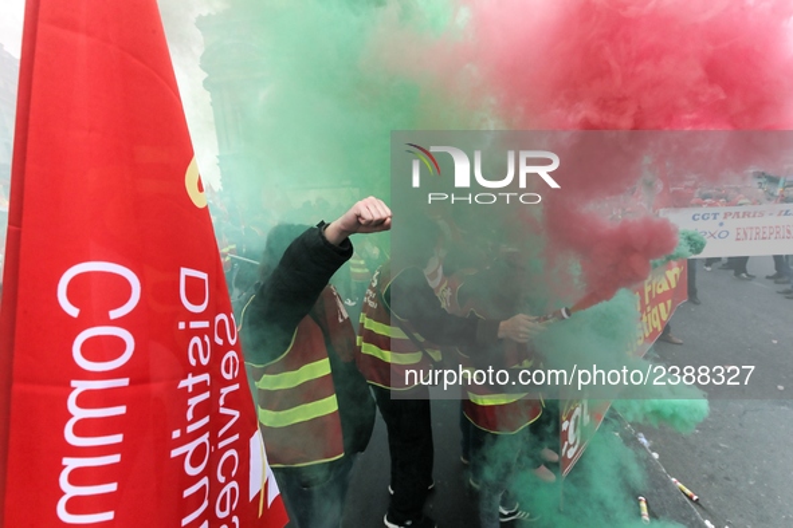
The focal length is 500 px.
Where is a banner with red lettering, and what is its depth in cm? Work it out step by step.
Position in the image: (651, 330)
Endpoints: (560, 467), (683, 260)
Apparent span = √((683 - 560)² + (467 - 260)²) = 241 px
True span ≈ 122.3 cm
Distance from the camera = focal length · true span / apparent span = 500 · 122.3 / 241 = 253.7 cm
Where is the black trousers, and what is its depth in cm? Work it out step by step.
Position in the image: (408, 450)
Endpoints: (404, 394), (412, 520)
Apparent span = √((412 - 404)² + (520 - 394)²) = 126 px
True span ≈ 63.9 cm
Distance from the camera = focal length · true span / apparent span = 500 · 63.9 / 126 = 253.6 cm
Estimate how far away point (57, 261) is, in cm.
130.3
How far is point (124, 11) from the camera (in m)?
1.370
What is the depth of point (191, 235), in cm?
149.2
